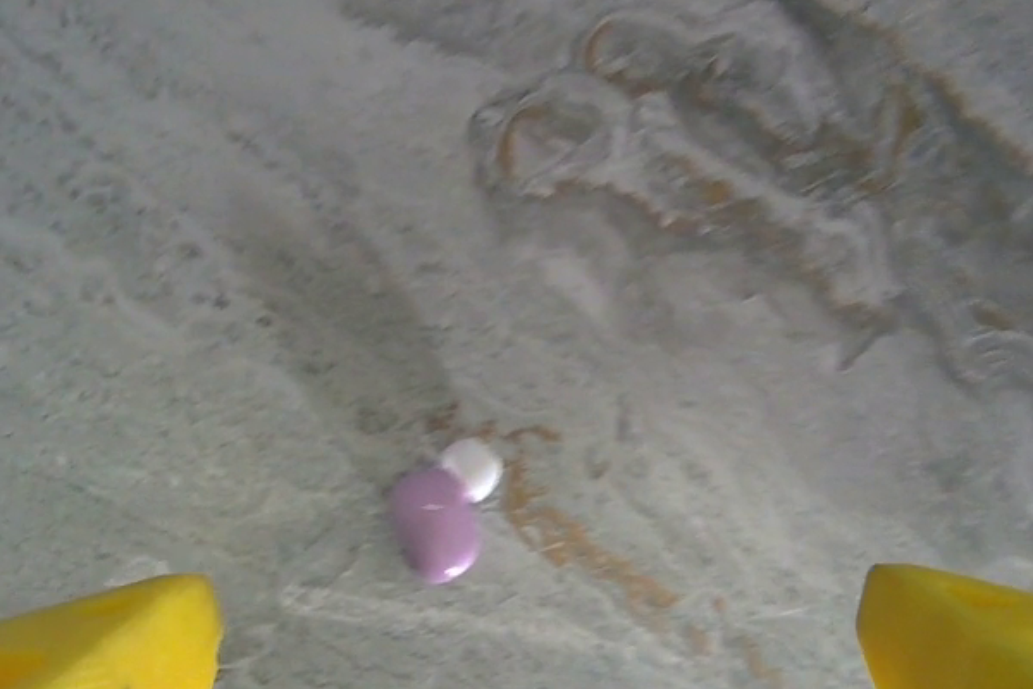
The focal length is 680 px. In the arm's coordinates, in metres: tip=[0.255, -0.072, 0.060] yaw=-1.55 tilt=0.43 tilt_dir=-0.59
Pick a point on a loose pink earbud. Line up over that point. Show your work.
Loose pink earbud: at (434, 524)
Going straight down, the gripper lands at: (483, 515)
Offset right in the picture: about -0.009 m
Offset up in the picture: about -0.001 m
Picture right, in the arm's axes = (cos(yaw), sin(yaw)) = (cos(-1.55), sin(-1.55)) = (0.021, -1.000)
Picture up, in the arm's axes = (-sin(yaw), cos(yaw)) = (1.000, 0.021)
Move = offset right * picture right + offset up * picture up = -0.009 * (0.021, -1.000) + (-0.001) * (1.000, 0.021) = (-0.001, 0.009) m
Target = tip + move = (0.255, -0.072) + (-0.001, 0.009) = (0.254, -0.063) m
Length of the move = sqrt((-0.001)^2 + 0.009^2) = 0.009 m
Lined up already (within 0.02 m)? 0.009 < 0.02, so yes
